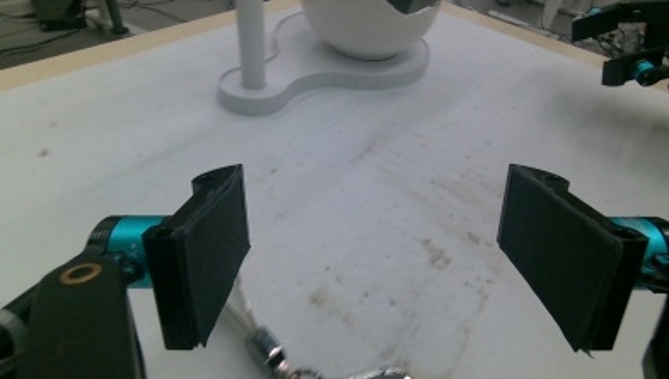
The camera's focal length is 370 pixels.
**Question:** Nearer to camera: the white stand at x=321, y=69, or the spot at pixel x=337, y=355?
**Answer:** The spot at pixel x=337, y=355.

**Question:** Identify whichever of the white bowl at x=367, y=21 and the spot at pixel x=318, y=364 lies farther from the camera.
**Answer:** The white bowl at x=367, y=21.

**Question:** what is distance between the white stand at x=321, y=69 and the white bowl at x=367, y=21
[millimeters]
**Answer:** 58 mm.

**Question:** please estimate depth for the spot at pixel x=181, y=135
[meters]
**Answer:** 0.27 m.

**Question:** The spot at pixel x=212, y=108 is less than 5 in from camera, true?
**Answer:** No.

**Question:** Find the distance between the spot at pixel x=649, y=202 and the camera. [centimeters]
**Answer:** 28 cm.

